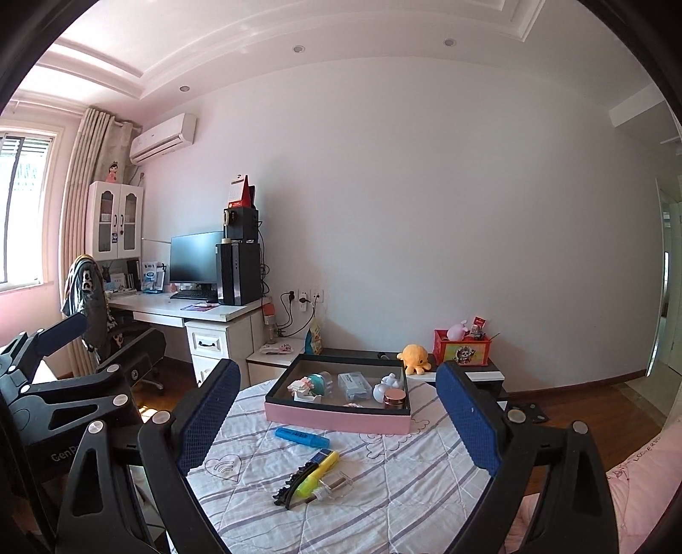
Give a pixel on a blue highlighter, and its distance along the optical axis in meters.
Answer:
(301,437), 0.416 meters

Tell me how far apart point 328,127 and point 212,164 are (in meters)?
0.973

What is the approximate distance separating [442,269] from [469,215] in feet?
1.324

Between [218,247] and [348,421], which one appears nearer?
[348,421]

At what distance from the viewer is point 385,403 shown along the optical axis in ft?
1.577

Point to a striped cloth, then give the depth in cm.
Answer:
[405, 477], 32.1 cm

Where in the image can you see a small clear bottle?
(335, 488)

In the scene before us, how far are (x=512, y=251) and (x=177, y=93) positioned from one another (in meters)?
3.068

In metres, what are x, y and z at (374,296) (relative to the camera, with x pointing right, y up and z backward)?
(0.241, -0.027, -1.658)

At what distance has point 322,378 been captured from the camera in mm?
567

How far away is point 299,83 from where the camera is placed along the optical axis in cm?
155.6

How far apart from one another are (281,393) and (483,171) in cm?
173.8

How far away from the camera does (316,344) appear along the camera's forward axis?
5.303 feet

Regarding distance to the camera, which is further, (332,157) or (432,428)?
(332,157)

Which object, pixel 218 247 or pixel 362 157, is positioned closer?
pixel 218 247

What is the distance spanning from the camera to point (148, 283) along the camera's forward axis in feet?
6.477

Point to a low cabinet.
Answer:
(465, 371)

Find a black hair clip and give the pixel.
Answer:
(294, 484)

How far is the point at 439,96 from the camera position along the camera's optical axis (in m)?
1.390

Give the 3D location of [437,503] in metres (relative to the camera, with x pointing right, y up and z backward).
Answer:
(0.141, -0.295, -0.258)

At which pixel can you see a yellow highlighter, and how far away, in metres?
(318, 469), 0.329 metres

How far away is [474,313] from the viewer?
154.8 centimetres

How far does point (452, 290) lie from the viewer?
1.559 metres
